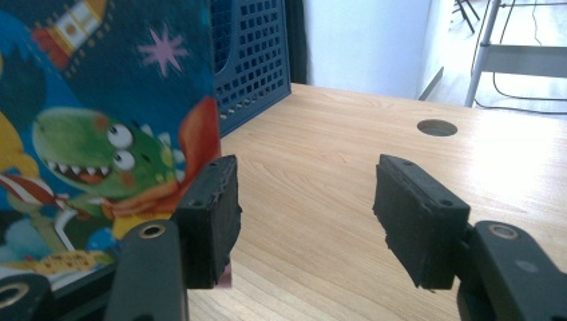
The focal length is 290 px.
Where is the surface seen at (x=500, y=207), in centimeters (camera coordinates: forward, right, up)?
(25.6, 19.4, -4.2)

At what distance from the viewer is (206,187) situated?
3.05 inches

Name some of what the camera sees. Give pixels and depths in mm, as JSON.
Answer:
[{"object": "book cover", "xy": [87, 134], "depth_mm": 146}]

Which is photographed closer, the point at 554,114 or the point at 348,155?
the point at 348,155

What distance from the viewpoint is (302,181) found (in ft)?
1.04

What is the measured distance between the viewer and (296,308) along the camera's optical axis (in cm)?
20.0

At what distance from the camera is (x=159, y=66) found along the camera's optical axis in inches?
5.49

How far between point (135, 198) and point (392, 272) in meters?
0.18

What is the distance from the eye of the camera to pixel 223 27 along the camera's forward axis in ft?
1.54

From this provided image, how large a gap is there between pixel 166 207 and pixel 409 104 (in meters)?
0.41

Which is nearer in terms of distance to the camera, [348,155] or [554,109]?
[348,155]

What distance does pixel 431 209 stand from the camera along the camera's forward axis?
0.229ft

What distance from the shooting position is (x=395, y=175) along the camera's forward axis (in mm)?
87

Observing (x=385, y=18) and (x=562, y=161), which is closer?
(x=562, y=161)

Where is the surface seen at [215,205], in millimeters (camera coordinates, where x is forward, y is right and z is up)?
(73, -17, -11)

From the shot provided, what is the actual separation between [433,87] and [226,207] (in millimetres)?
2238

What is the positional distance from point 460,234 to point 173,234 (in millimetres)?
66

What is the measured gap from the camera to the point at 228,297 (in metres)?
0.21
